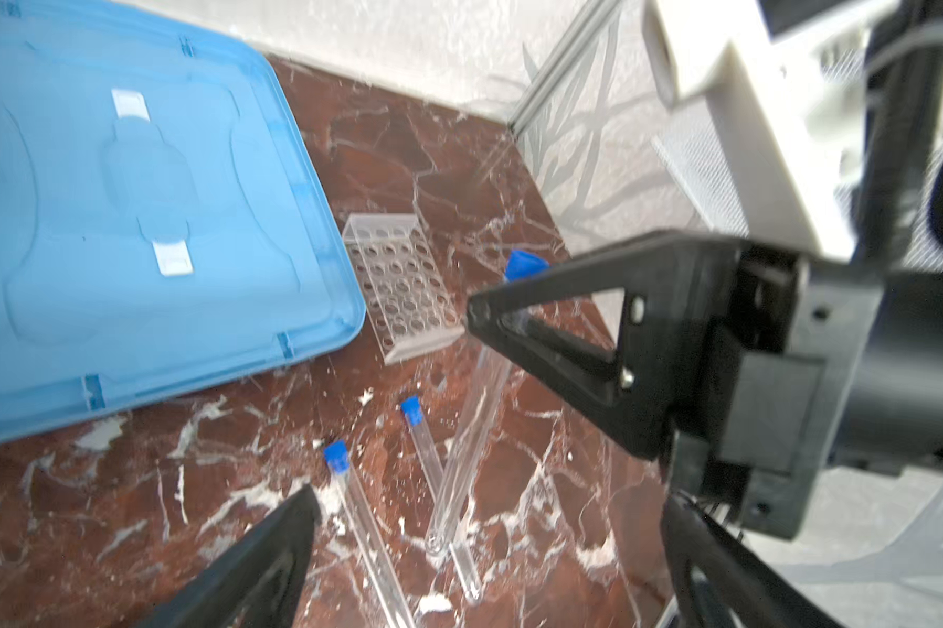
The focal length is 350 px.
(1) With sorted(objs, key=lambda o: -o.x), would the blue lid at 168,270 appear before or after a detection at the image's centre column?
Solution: after
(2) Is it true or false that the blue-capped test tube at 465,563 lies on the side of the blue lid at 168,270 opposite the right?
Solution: false
